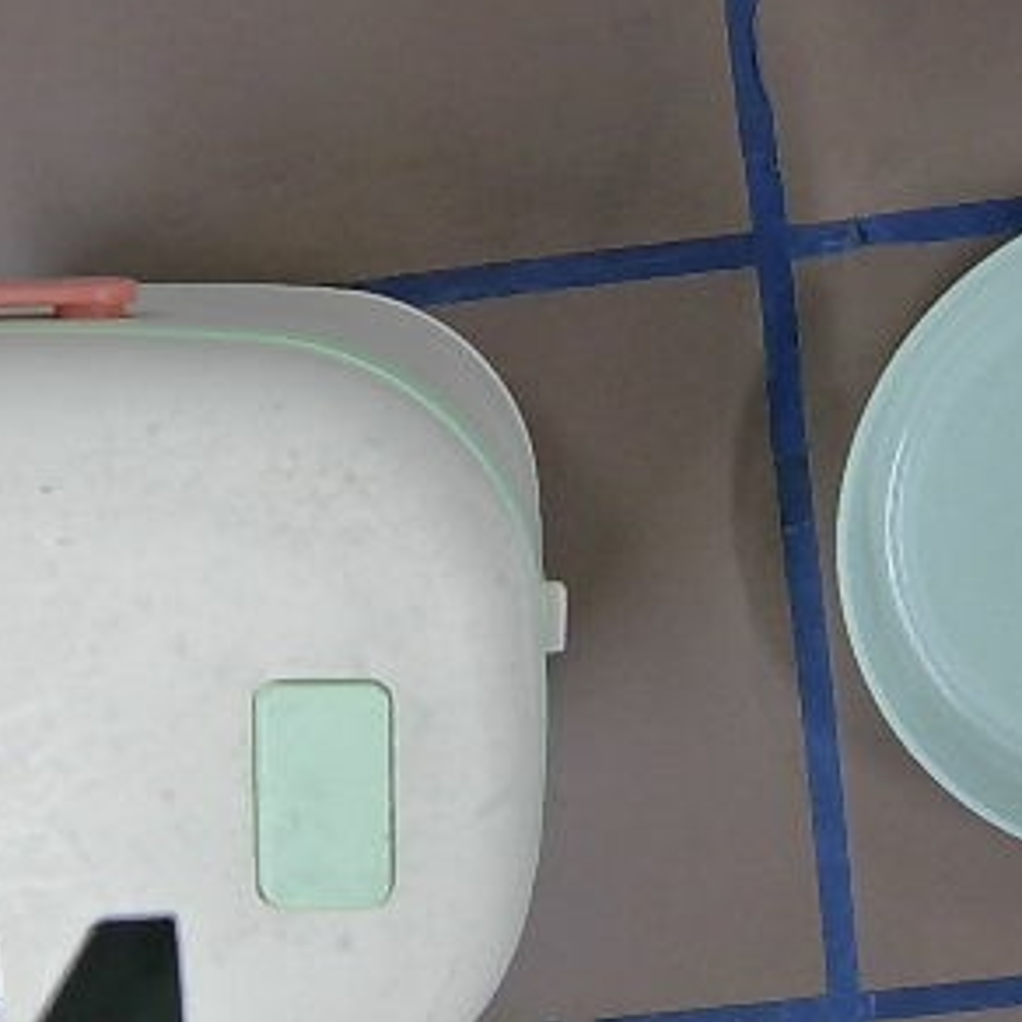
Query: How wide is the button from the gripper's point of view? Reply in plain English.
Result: Width-wise, the button comes in at 2.6 cm.
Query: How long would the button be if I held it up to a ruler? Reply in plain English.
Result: Along its longest axis, the button measures 4.4 cm.
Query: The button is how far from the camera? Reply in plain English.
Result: The distance from the camera to the button comes out to 30.2 cm.
